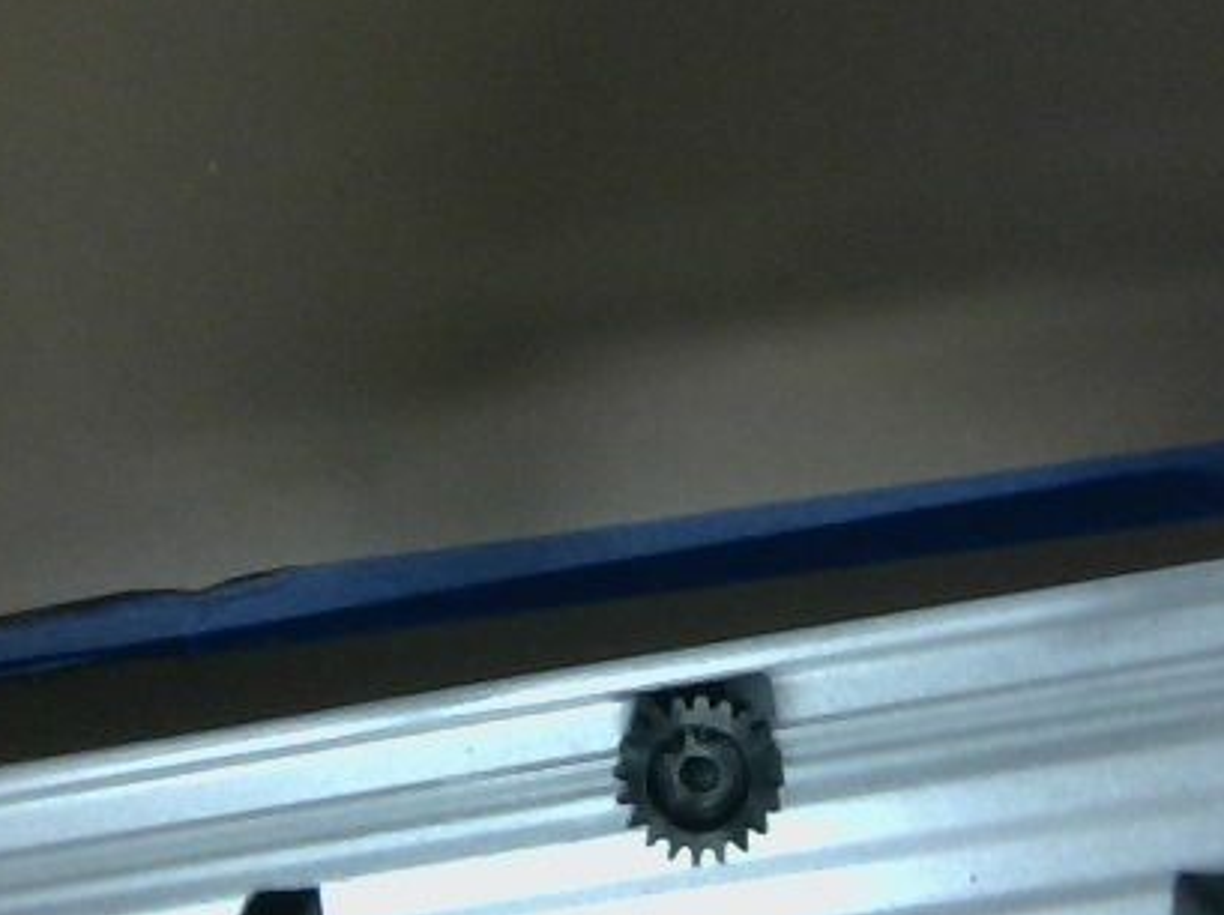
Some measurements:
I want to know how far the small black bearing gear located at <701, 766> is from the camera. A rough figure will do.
It's about 18 centimeters away.
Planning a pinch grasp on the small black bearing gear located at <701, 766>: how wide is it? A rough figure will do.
Something like 2 centimeters.
